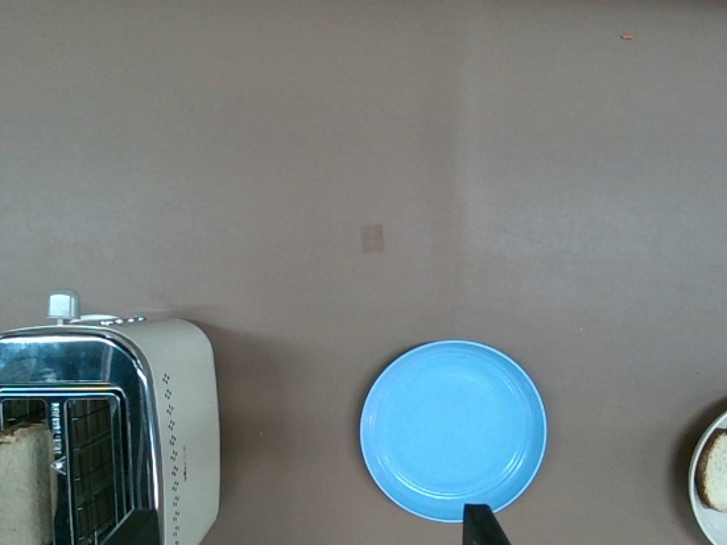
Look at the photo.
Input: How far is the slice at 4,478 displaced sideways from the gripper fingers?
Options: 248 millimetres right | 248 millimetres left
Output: 248 millimetres left
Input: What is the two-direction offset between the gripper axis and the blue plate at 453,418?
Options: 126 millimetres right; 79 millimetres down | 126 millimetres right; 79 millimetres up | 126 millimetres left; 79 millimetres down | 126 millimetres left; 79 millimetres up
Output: 126 millimetres right; 79 millimetres down
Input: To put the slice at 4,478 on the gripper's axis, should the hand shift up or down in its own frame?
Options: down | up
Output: down
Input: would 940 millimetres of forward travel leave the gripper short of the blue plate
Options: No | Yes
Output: No
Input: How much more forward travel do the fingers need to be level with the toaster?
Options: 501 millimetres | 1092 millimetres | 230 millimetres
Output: 230 millimetres
